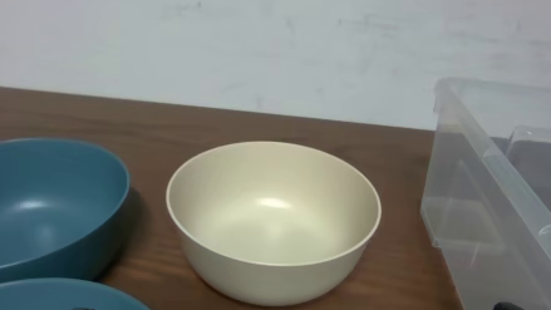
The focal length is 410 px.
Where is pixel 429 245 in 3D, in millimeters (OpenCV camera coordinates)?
(145, 85, 373)

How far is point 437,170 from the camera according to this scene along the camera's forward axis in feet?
1.156

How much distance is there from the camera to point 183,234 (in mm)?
258

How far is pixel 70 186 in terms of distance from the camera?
0.360 meters

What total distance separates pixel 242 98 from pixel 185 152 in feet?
0.511

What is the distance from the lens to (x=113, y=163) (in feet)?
1.079

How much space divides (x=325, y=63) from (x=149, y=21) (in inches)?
9.70

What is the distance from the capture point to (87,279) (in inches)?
10.95

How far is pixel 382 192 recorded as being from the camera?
0.451 metres

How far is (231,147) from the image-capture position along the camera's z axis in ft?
1.219

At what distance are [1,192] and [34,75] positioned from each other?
33.1 cm

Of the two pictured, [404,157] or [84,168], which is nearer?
[84,168]

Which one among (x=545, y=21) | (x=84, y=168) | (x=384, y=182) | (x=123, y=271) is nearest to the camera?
(x=123, y=271)

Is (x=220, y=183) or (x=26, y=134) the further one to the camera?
(x=26, y=134)

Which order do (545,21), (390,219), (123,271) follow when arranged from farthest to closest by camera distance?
1. (545,21)
2. (390,219)
3. (123,271)

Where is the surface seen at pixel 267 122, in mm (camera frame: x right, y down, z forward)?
(-10, -46, 594)

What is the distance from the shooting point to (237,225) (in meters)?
0.367

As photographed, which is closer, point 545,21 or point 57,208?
point 57,208

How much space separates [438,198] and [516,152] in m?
0.126

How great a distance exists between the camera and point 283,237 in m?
0.359

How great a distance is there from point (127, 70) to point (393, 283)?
476 mm

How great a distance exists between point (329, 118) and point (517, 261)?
1.384ft

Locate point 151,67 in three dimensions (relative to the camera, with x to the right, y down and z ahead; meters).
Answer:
(-0.179, -0.126, 0.601)
